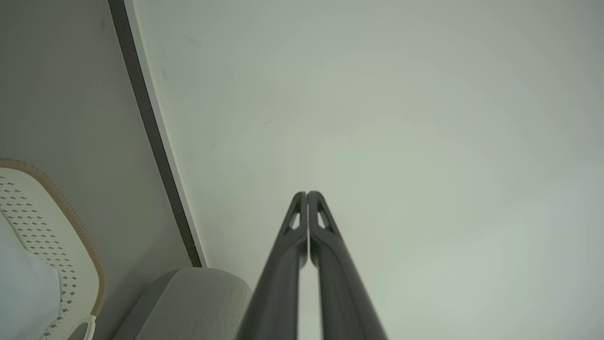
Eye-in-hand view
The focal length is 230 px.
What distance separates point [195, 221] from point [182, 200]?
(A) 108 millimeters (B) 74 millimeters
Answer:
A
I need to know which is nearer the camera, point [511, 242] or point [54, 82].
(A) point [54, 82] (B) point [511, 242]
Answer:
A
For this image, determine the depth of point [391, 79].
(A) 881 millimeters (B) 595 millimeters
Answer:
B
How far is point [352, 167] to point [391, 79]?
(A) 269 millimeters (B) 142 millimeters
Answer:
A
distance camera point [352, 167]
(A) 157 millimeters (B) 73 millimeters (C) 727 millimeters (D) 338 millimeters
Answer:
C
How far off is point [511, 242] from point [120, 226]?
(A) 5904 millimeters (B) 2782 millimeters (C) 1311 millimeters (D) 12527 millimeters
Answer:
C
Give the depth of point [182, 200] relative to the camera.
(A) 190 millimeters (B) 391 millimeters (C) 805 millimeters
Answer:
C
